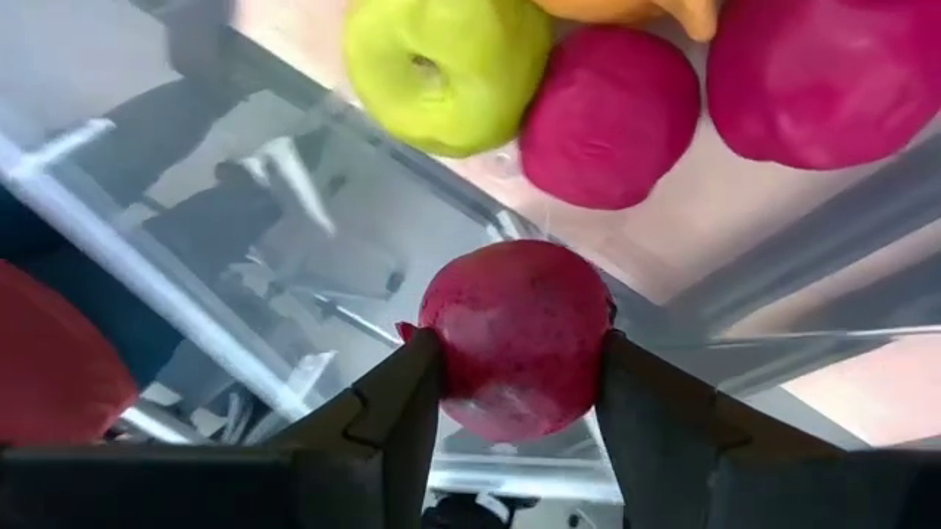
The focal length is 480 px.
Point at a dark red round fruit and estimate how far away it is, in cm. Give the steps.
Position in the image: (513, 331)
Endpoints: (497, 244), (548, 434)
Size in the image = √((548 − 497)² + (434 − 244)²) = 197 px
Actual size ≈ 4.1 cm
Distance from the camera = focal length × actual size ÷ size in the image = 480 × 4.1 ÷ 197 = 10.0 cm
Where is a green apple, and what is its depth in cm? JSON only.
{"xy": [440, 66], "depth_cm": 14.3}
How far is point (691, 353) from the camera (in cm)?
28.7
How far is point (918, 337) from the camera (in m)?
0.24
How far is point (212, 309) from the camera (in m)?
0.13
